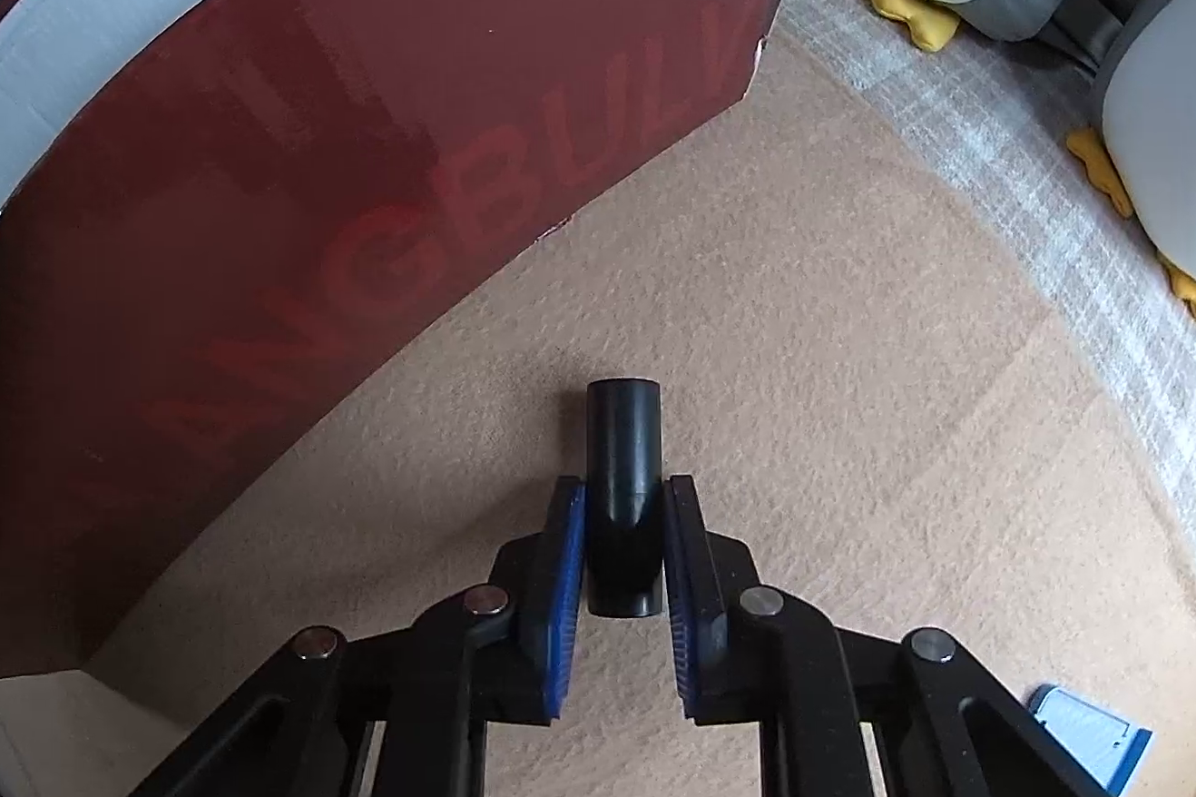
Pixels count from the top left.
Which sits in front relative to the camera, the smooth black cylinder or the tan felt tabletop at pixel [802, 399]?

The smooth black cylinder is in front.

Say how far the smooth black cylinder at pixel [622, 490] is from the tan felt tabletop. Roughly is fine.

My estimate is 5 centimetres.

